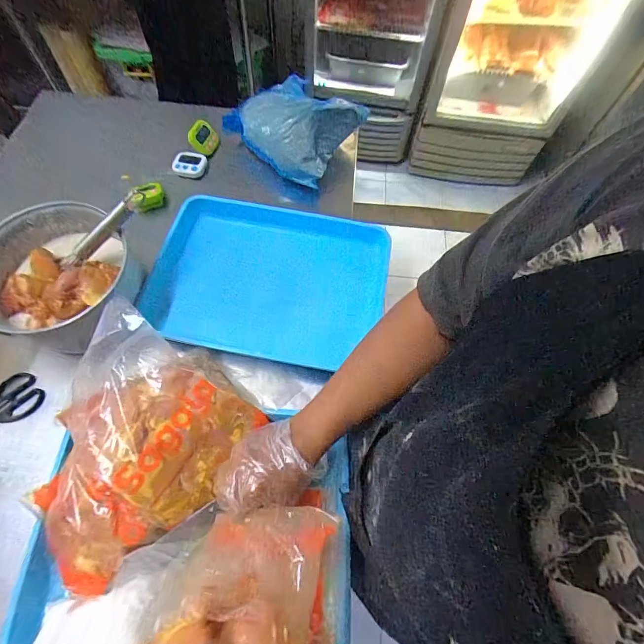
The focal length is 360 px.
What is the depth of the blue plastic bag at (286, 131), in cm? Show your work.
Endpoints: (222, 117), (317, 186)
Real span: about 25.3 cm
Span in pixels = sqrt((317 - 222)^2 + (186 - 117)^2) = 117 px
Distance = focal length * real span / span in pixels = 360 * 25.3 / 117 = 77.8 cm
